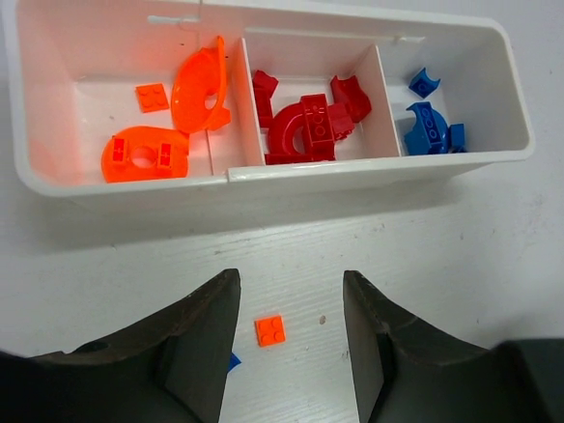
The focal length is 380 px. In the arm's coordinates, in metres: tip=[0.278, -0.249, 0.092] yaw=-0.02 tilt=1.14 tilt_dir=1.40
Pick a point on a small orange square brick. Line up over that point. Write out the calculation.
Small orange square brick: at (270, 330)
Spot straight below the gripper: (257, 294)
Error right in the picture ≈ 0.009 m
Error up in the picture ≈ -0.022 m
Picture right, in the arm's axes = (cos(yaw), sin(yaw)) = (cos(-0.02), sin(-0.02)) = (1.000, -0.020)
Picture up, in the arm's axes = (-sin(yaw), cos(yaw)) = (0.020, 1.000)
Move = error right * picture right + error up * picture up = 0.009 * (1.000, -0.020) + (-0.022) * (0.020, 1.000) = (0.009, -0.022) m
Target = tip + move = (0.278, -0.249) + (0.009, -0.022) = (0.287, -0.271) m
Length of the move = sqrt(0.009^2 + (-0.022)^2) = 0.024 m
Lined up to begin with (within 0.02 m)? 0.024 >= 0.02, so no
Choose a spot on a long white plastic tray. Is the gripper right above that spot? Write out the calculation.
Long white plastic tray: at (289, 174)
Spot straight below the gripper: (257, 294)
Error right in the picture ≈ 0.003 m
Error up in the picture ≈ 0.053 m
Picture right, in the arm's axes = (cos(yaw), sin(yaw)) = (cos(-0.02), sin(-0.02)) = (1.000, -0.020)
Picture up, in the arm's axes = (-sin(yaw), cos(yaw)) = (0.020, 1.000)
Move = error right * picture right + error up * picture up = 0.003 * (1.000, -0.020) + 0.053 * (0.020, 1.000) = (0.004, 0.053) m
Target = tip + move = (0.278, -0.249) + (0.004, 0.053) = (0.282, -0.196) m
Length of the move = sqrt(0.004^2 + 0.053^2) = 0.053 m
Lined up (within 0.02 m)? 0.053 >= 0.02, so no
